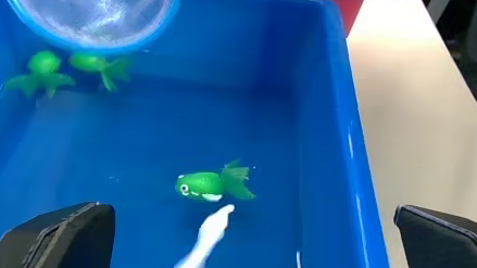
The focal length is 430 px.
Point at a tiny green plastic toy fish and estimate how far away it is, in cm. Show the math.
Pixel: (202, 186)
Opposite edges: (181, 194), (247, 179)
Apparent size = sqrt((247 - 181)^2 + (194 - 179)^2) = 68 px
True size: about 3.2 cm
Depth = focal length * true size / apparent size = 430 * 3.2 / 68 = 20.2 cm
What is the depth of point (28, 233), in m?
0.07
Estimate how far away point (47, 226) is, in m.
0.07
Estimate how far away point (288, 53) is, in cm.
24.5
